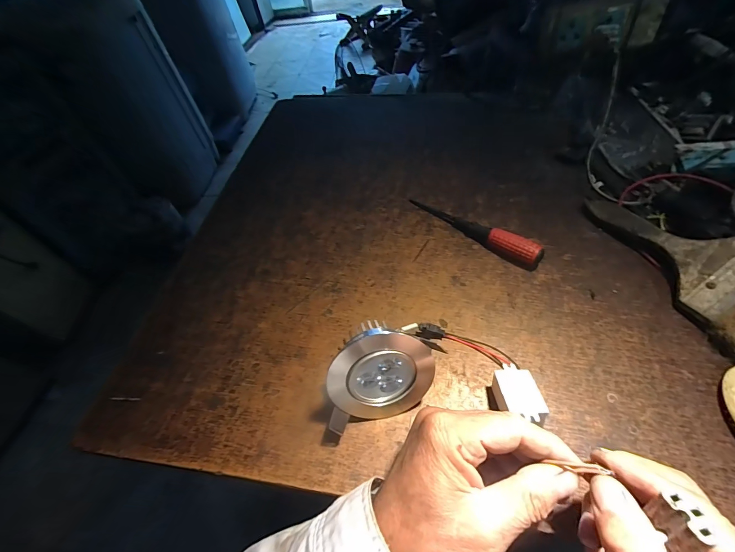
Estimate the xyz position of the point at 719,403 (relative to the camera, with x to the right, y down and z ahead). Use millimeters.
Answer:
(281, 102, 269)

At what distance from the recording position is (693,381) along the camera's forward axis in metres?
0.283

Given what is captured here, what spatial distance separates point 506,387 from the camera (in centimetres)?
26.3

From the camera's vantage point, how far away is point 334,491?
0.253m

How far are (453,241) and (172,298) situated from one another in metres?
0.318

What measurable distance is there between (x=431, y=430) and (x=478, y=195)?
0.324 meters

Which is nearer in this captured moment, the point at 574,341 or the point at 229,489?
the point at 574,341

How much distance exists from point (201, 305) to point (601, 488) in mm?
355

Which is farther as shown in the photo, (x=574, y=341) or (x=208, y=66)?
(x=208, y=66)

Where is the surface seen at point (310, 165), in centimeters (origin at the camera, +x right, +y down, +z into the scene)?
(-8.3, -16.1, 49.0)

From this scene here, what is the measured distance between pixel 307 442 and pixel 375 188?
317 mm

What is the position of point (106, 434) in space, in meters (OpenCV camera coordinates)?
(-0.215, 0.130, 0.277)

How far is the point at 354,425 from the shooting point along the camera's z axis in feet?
0.912

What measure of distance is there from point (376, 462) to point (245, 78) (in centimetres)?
244.2

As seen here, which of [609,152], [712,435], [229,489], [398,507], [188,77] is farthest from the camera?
[188,77]

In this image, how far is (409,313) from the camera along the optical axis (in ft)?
1.111

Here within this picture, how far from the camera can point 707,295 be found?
0.997 feet

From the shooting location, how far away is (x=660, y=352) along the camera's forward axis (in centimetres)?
29.9

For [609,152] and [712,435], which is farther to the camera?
[609,152]

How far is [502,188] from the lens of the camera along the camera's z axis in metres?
0.439

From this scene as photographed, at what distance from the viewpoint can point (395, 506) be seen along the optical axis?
19.5 cm

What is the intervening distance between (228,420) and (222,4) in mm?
2432

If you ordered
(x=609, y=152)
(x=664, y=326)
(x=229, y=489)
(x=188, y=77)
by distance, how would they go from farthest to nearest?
(x=188, y=77) → (x=229, y=489) → (x=609, y=152) → (x=664, y=326)
